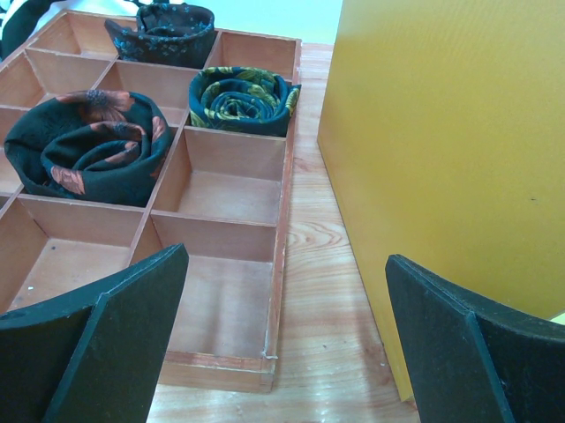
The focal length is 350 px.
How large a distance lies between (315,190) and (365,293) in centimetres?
10.3

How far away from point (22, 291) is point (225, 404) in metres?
0.15

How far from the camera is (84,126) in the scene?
0.24m

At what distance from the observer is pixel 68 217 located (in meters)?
0.23

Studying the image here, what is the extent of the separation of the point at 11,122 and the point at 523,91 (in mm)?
341

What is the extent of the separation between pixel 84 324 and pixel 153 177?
0.16 m

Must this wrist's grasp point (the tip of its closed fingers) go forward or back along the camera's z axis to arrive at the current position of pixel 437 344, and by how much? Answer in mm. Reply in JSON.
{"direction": "back", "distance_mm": 51}

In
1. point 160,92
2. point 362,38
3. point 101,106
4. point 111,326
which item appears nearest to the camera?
point 111,326

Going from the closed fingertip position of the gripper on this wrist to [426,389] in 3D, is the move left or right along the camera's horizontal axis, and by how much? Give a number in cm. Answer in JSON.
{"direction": "right", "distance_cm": 4.4}

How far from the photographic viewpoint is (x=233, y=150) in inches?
11.09

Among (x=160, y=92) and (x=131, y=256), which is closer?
(x=131, y=256)

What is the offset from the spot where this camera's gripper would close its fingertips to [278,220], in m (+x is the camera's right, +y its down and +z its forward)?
(-0.005, -0.015, 0.073)

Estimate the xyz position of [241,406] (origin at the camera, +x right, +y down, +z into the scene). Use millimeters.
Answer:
(-27, 111, 197)

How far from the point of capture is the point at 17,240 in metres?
0.22

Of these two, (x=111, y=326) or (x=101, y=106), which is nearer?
(x=111, y=326)

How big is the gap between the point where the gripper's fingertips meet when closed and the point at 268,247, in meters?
0.09

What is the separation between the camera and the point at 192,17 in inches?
14.16

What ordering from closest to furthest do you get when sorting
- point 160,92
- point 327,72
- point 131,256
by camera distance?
point 131,256
point 160,92
point 327,72

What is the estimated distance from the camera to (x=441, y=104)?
0.475ft

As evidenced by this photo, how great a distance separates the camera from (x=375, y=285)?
228mm

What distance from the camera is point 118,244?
24.8 cm

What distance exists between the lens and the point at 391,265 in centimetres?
14.4

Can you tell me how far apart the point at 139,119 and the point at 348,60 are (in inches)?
6.23

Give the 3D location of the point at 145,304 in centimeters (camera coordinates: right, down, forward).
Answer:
(-4.5, 2.8, 10.8)

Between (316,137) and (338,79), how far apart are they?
8.7 cm

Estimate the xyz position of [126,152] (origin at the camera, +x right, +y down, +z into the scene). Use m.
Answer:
(-0.115, -0.044, 0.245)

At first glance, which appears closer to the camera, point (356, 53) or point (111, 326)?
point (111, 326)
